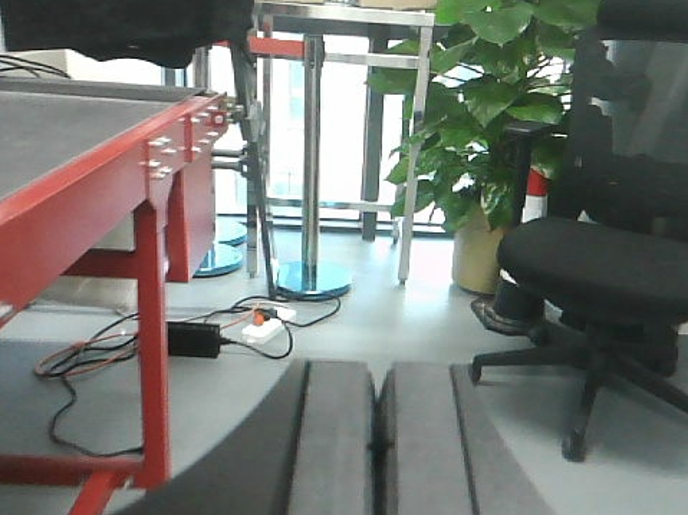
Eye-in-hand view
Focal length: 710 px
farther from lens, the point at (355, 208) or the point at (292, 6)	the point at (355, 208)
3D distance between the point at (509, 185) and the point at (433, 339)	0.5 m
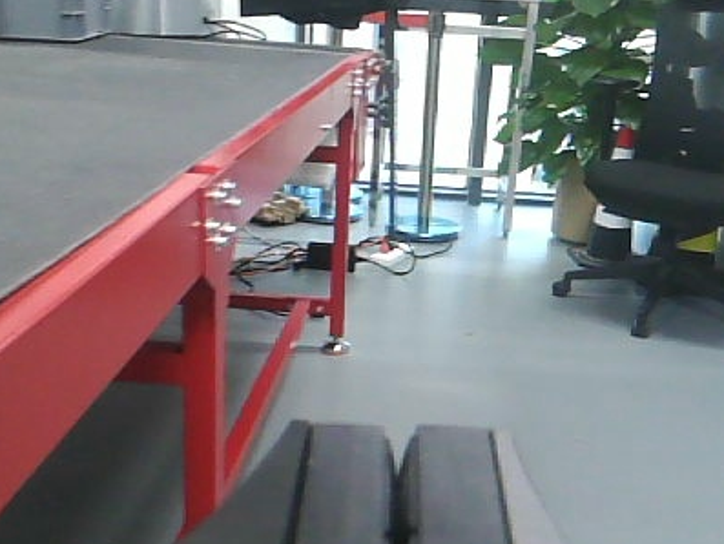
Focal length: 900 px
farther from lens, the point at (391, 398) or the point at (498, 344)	the point at (498, 344)
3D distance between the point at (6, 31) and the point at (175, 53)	0.4 m
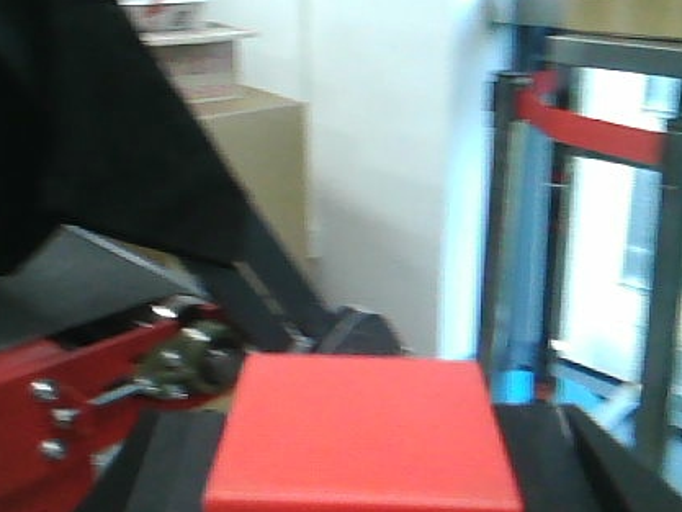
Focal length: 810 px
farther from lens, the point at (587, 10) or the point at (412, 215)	the point at (412, 215)
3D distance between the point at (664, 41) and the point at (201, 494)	1.4 m
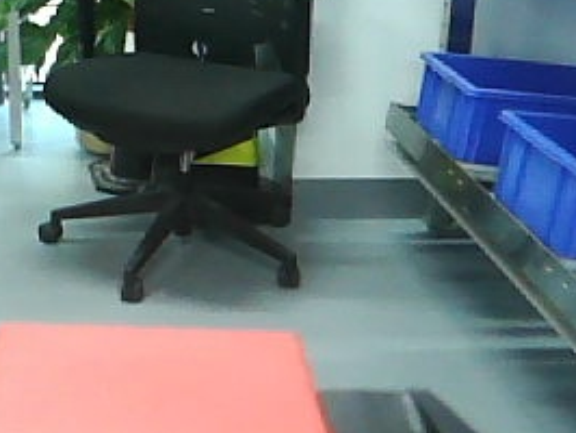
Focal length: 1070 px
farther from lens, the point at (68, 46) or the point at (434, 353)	the point at (68, 46)
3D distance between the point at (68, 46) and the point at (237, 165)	0.6 m
